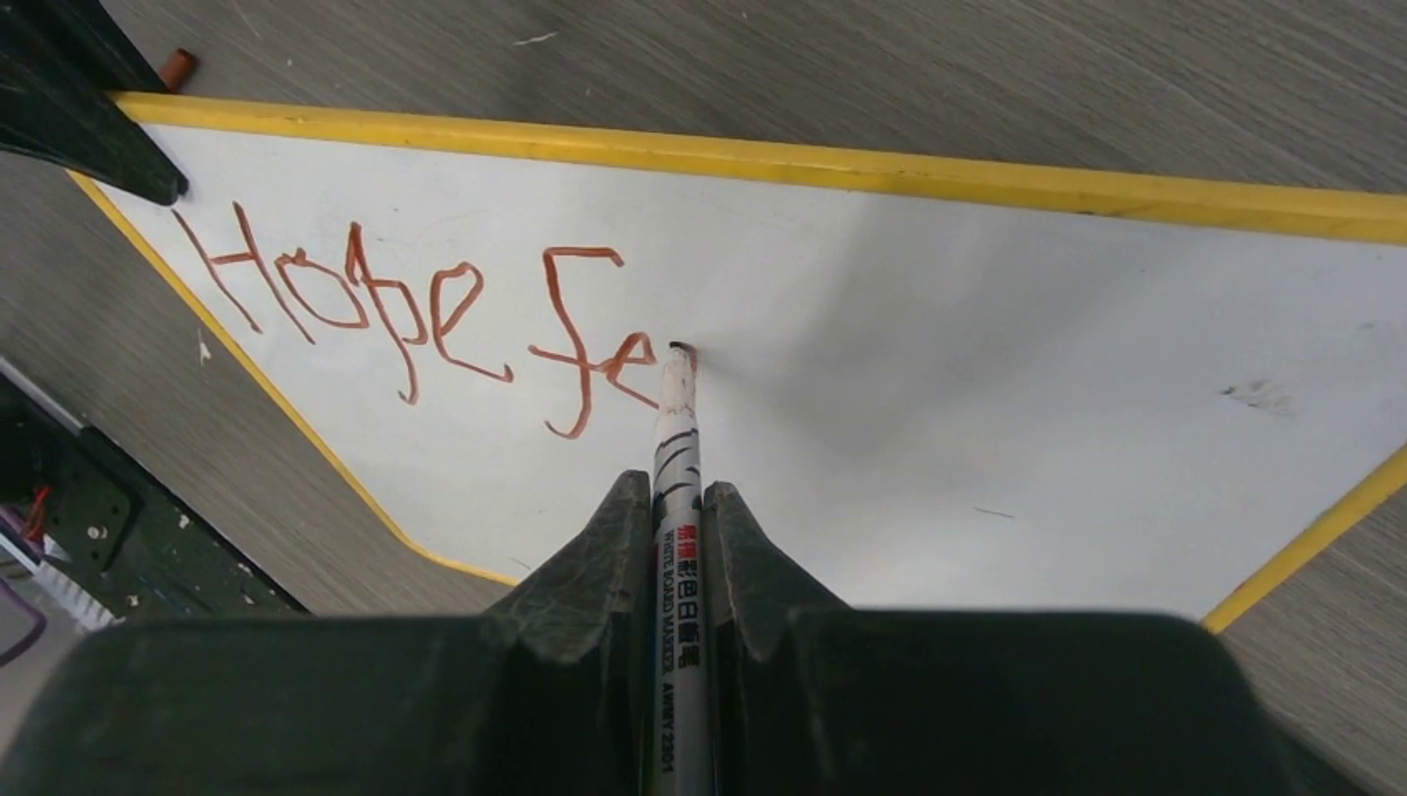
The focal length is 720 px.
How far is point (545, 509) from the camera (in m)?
0.300
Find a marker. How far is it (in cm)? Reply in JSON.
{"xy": [676, 493], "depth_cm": 13.2}
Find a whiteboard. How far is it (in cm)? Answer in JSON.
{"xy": [1042, 407], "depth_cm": 16.2}
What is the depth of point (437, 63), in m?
0.396
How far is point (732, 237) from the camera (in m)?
0.153
